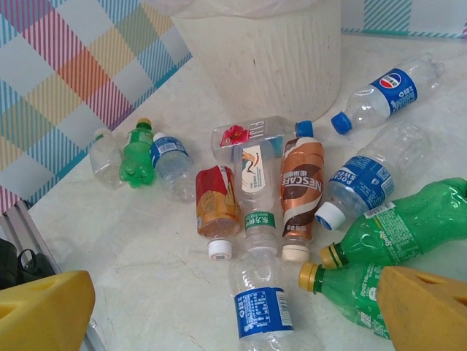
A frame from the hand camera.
With the gripper camera fixed, should the blue-capped bottle located at (411, 82) be shifted right or left to centre it horizontally?
[A] right
[B] left
Answer: [B] left
Assuming the green bottle located at (404, 228) stays put, should the blue-capped bottle located at (411, 82) be carried down or up in the picture to reach it?
[A] up
[B] down
Answer: [B] down
Is the tool center point of the end effector to the left of the green bottle located at (404, 228)?
[A] No
[B] Yes
Answer: [B] Yes
Does 10 cm of forward motion undershoot the green bottle located at (404, 228), in terms of where the gripper's fingertips end up?
[A] No
[B] Yes
Answer: [B] Yes
After the gripper moves 80 cm in its pointing direction, are the fingertips beyond the point level with the blue-capped bottle located at (411, 82)?
[A] No
[B] Yes
Answer: [B] Yes
